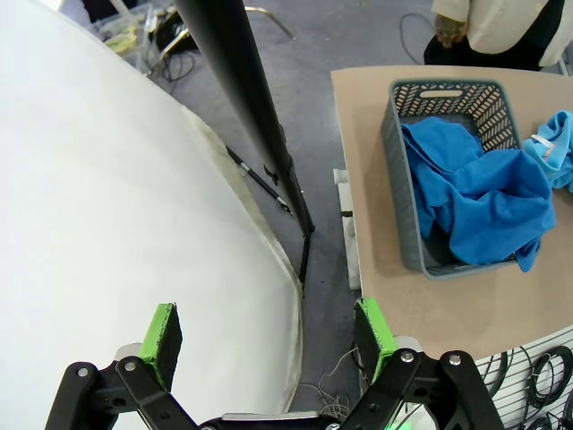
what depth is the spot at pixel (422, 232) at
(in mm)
494 mm, roughly.
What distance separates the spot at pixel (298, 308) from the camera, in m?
Roughly 1.326 m from the viewpoint.
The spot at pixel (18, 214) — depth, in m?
I'd estimate 0.233 m.
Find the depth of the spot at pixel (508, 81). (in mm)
Looks like 564 mm.
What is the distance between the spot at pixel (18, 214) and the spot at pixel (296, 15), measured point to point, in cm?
They're about 179.6 cm apart.
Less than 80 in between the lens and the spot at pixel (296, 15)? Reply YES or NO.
YES
